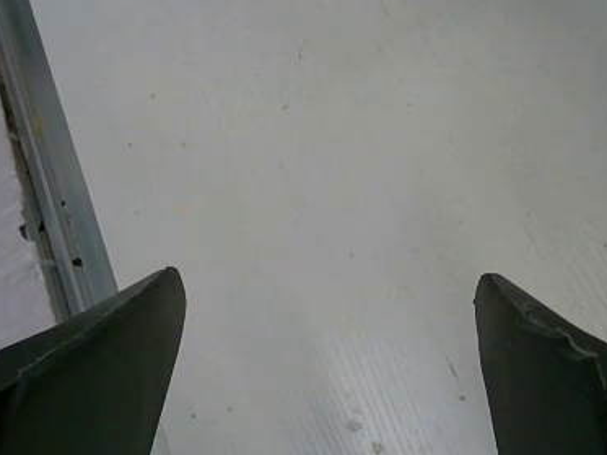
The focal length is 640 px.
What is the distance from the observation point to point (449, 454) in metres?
0.297

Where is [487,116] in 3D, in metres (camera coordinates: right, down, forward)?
(0.096, -0.058, 0.323)

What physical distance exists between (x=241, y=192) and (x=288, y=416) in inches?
4.93

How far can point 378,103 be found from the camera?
1.137 feet

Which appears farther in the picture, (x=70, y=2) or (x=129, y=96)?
(x=70, y=2)

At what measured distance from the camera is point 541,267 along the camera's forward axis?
0.981ft

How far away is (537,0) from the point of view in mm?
326

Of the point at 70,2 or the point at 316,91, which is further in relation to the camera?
the point at 70,2

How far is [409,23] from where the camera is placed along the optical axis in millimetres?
350

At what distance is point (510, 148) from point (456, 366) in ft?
0.368

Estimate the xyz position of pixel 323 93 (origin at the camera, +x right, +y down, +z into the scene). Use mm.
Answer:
(12, -76, 360)

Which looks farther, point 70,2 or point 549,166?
point 70,2

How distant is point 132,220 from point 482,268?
0.206m

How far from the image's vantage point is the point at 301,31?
0.373 m

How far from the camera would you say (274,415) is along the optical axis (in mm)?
331

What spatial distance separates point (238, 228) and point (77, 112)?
14.4 cm

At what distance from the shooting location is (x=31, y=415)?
8.5 centimetres

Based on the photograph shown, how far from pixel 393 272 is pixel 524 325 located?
218mm

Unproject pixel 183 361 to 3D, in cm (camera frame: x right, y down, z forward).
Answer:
(-6.5, 7.3, 35.6)

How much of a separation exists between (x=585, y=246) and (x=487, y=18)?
5.24 inches

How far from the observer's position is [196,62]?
395mm

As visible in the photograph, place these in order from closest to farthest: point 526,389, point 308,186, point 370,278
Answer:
point 526,389 → point 370,278 → point 308,186

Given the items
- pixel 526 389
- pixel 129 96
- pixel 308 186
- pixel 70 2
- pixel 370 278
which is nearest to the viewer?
pixel 526 389
